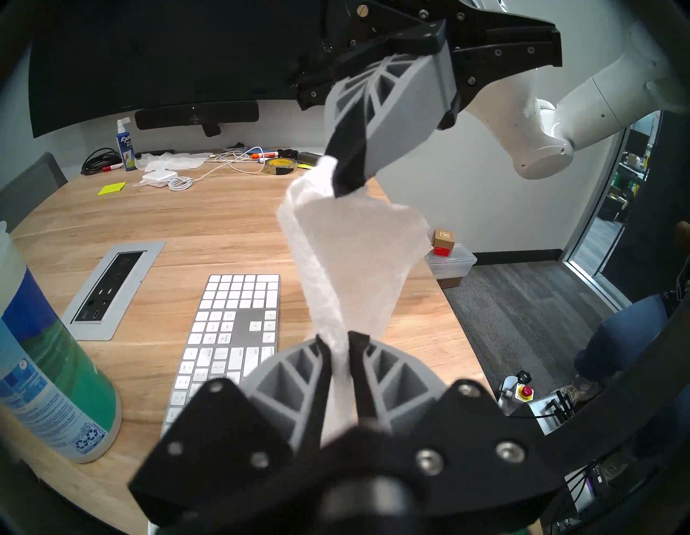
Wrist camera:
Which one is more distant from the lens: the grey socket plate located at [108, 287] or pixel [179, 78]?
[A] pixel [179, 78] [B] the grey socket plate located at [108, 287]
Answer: A
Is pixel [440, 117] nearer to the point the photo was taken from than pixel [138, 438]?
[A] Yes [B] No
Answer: A
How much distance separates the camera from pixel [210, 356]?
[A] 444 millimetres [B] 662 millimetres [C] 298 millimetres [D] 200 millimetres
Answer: C
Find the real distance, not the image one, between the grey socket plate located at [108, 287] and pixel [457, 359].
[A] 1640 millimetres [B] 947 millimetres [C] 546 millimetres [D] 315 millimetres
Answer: C
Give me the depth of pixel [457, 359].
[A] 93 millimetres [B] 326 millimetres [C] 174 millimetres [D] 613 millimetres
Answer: B
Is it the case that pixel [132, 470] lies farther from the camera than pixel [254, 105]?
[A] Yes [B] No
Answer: B
